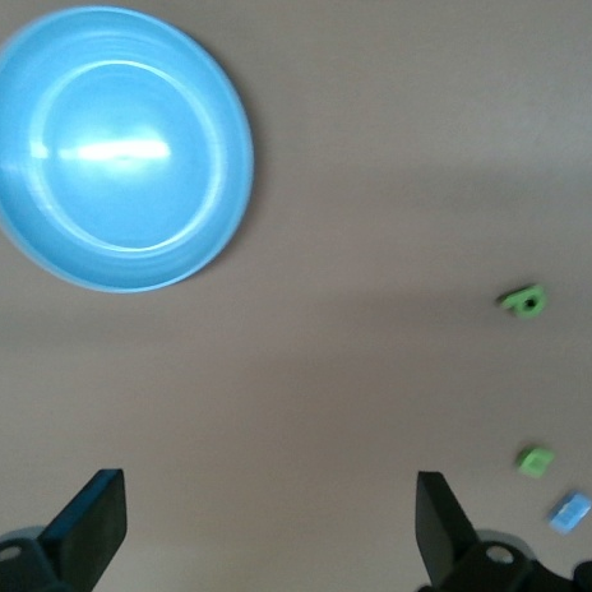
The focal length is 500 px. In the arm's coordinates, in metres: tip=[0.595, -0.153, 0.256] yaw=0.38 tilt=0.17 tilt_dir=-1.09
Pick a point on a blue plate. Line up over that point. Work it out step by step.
Blue plate: pixel (111, 140)
Where the gripper would land: (283, 307)
Gap right in the picture ≈ -0.126 m
Gap up in the picture ≈ 0.135 m
Picture right, in the arm's axes = (cos(yaw), sin(yaw)) = (cos(0.38), sin(0.38)) = (0.929, 0.371)
Picture up, in the arm's axes = (-sin(yaw), cos(yaw)) = (-0.371, 0.929)
Move = gap right × picture right + gap up × picture up = -0.126 × (0.929, 0.371) + 0.135 × (-0.371, 0.929) = (-0.167, 0.079) m
New position = tip + move = (0.595, -0.153) + (-0.167, 0.079) = (0.428, -0.074) m
Length of the move = √((-0.167)² + 0.079²) = 0.185 m
Already lined up (within 0.02 m)? 0.185 ≥ 0.02, so no
